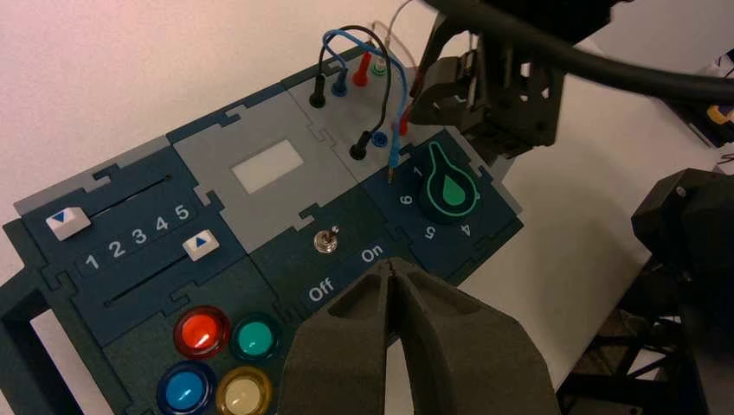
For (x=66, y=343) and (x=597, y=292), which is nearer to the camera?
(x=66, y=343)

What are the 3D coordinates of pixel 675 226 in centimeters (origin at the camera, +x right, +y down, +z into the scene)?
(28.3, 1.4, 33.9)

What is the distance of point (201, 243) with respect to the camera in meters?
0.239

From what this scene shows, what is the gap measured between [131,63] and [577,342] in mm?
534

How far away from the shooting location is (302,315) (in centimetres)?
25.3

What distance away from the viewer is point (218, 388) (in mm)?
226

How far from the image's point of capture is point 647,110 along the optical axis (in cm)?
53.3

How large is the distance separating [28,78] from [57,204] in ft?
0.647

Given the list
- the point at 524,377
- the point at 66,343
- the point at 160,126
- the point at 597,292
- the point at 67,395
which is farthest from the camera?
the point at 597,292

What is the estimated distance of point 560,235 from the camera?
42.3cm

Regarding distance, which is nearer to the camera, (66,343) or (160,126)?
(66,343)

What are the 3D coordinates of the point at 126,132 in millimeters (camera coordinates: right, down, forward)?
(-225, -73, 349)

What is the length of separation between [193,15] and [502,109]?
15.09 inches

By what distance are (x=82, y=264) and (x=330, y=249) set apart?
156 millimetres

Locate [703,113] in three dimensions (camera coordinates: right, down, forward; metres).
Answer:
(0.487, -0.141, 0.537)

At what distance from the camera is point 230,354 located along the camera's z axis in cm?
23.4

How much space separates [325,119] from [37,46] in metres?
0.299

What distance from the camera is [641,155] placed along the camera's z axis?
49.7cm

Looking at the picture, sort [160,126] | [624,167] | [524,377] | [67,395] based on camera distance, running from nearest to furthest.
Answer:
[524,377] → [67,395] → [160,126] → [624,167]

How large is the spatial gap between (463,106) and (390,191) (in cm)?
8.7

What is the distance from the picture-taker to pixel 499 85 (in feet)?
0.593

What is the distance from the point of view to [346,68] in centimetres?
32.0

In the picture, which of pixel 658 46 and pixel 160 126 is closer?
pixel 160 126
